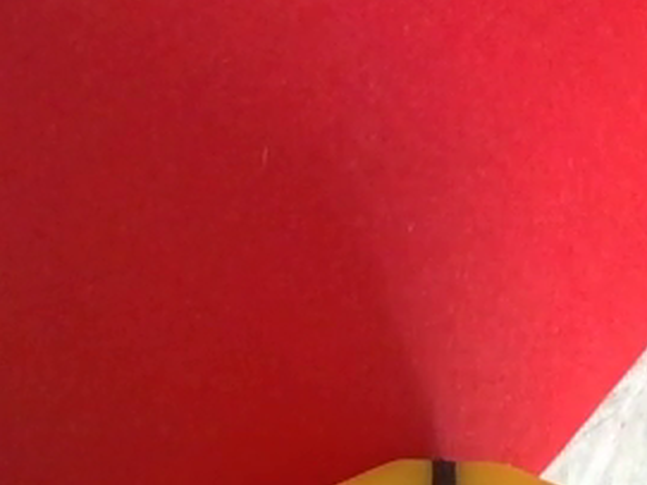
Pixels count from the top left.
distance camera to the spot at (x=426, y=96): 80mm
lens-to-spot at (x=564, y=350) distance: 99mm
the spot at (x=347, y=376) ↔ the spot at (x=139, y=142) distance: 30mm
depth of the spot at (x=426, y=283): 87mm
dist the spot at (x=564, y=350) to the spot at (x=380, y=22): 43mm
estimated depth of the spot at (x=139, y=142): 71mm
